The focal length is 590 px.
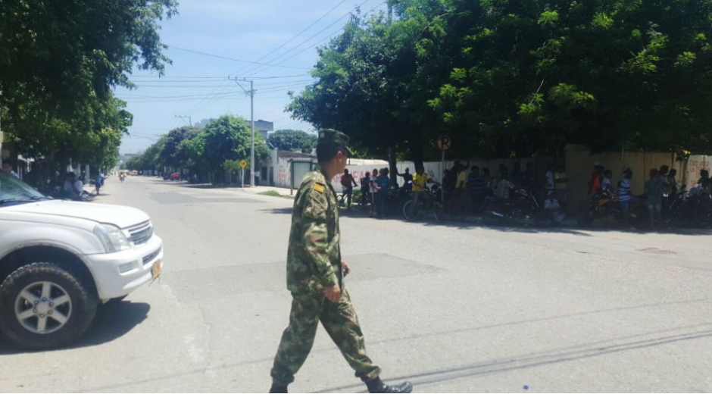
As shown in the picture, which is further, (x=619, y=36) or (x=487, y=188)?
(x=487, y=188)

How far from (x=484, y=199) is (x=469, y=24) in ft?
17.8

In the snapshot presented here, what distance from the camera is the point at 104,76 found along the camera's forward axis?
14703 millimetres

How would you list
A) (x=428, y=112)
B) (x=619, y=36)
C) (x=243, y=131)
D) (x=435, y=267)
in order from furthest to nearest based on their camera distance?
(x=243, y=131) > (x=428, y=112) > (x=619, y=36) > (x=435, y=267)

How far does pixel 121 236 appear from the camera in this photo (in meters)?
5.68

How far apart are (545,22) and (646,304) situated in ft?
34.0

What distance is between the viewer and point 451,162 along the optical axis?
1006 inches

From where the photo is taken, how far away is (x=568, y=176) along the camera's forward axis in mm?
18906

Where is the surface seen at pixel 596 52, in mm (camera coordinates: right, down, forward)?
(6139, -3684, 15070)

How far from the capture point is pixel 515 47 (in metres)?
16.6

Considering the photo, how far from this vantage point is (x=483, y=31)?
17016 mm

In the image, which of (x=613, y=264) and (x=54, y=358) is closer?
(x=54, y=358)

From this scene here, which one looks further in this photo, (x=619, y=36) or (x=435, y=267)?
(x=619, y=36)

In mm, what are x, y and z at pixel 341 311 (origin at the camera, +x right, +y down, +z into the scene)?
(-96, 745, 3830)

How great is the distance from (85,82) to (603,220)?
44.5 feet

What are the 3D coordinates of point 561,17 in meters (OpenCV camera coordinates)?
(5.60, -4.90, 16.08)

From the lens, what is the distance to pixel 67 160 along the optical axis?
40219 millimetres

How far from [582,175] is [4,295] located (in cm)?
1721

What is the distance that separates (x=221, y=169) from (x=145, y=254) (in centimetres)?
5785

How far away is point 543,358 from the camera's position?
5012 mm

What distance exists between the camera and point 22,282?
525 cm

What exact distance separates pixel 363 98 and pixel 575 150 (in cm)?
710

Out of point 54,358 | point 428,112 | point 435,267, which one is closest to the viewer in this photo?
point 54,358
